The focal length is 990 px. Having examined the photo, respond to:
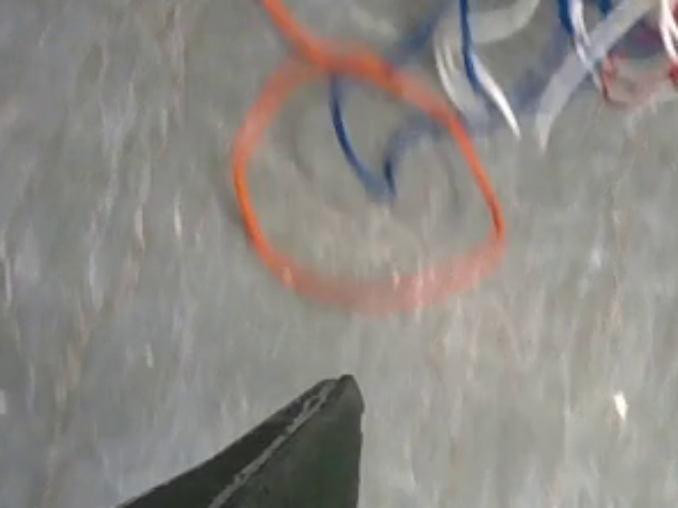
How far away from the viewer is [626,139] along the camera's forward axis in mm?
265

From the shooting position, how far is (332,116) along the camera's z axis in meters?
0.241

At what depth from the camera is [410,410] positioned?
244 millimetres

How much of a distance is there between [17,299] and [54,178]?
1.02 inches

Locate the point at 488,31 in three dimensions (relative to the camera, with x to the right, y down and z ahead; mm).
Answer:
(39, -57, 254)

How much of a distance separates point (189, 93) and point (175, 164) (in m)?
0.016

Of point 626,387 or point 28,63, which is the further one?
point 626,387

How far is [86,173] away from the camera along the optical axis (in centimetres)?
22.6

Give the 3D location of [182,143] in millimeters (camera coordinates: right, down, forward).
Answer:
(-32, -24, 231)

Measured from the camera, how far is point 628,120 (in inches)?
10.46

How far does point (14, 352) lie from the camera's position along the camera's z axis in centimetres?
22.1

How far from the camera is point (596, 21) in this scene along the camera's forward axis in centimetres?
26.4

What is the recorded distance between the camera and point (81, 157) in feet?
0.740

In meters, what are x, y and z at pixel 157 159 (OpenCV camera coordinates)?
(-0.037, -0.020, 0.230)

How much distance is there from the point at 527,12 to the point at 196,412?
12.9 centimetres

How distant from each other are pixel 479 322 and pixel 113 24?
10.8cm

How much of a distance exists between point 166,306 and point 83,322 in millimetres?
17

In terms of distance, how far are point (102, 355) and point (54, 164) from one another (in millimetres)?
41

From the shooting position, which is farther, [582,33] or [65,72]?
[582,33]

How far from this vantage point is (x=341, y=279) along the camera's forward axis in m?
0.240
